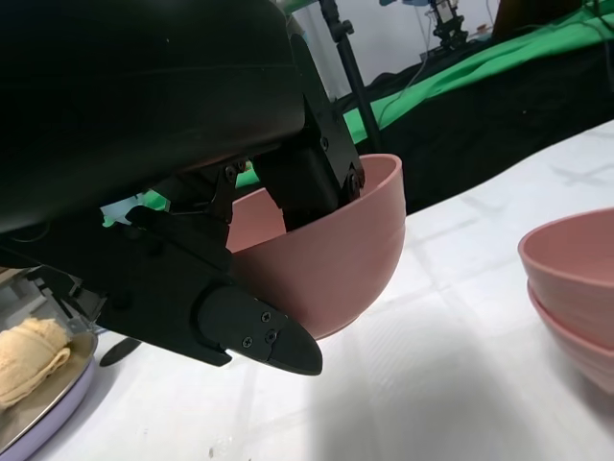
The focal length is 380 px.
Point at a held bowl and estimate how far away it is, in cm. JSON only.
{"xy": [331, 254], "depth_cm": 12.6}
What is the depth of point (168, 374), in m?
0.37
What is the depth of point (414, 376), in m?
0.24
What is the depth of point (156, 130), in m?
0.06
